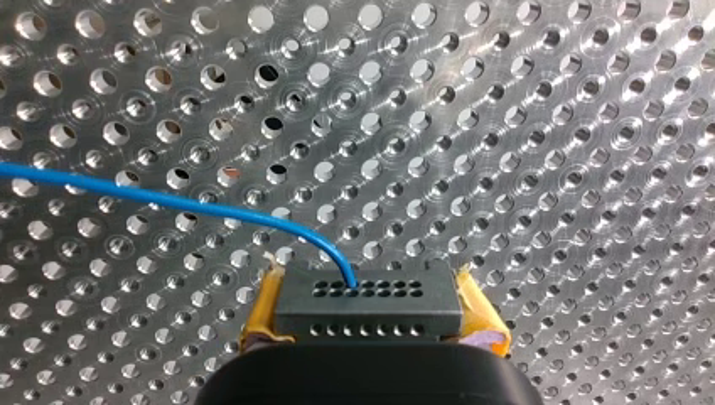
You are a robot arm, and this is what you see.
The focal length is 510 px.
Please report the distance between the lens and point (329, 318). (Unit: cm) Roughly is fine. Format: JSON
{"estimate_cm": 11}
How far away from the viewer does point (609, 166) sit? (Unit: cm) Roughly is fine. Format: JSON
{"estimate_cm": 23}
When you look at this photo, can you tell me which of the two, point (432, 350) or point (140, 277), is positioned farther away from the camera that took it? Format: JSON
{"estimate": "point (140, 277)"}
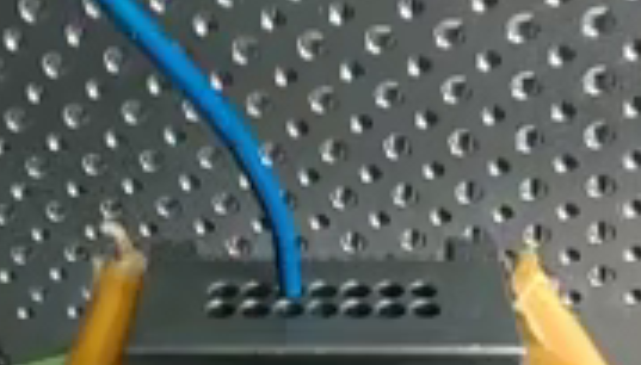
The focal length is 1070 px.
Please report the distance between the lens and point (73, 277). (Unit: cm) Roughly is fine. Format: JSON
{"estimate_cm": 39}
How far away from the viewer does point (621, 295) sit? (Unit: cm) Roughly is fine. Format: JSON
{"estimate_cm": 37}
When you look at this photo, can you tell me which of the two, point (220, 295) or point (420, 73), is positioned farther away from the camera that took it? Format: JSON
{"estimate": "point (420, 73)"}
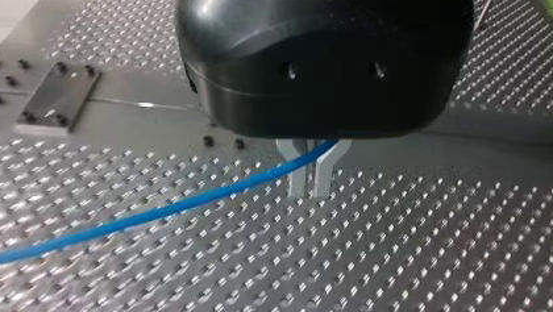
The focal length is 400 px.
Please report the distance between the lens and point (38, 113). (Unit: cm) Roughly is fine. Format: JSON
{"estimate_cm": 39}
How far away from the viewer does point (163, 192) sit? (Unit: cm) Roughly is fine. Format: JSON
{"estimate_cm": 35}
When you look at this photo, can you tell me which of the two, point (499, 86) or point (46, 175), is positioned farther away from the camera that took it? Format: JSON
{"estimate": "point (499, 86)"}
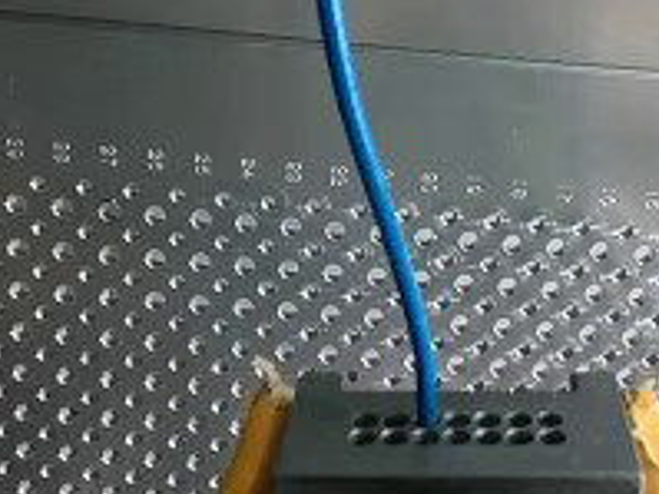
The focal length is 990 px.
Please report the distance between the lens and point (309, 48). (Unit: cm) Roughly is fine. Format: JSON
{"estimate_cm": 43}
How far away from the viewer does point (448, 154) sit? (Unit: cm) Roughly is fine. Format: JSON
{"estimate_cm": 43}
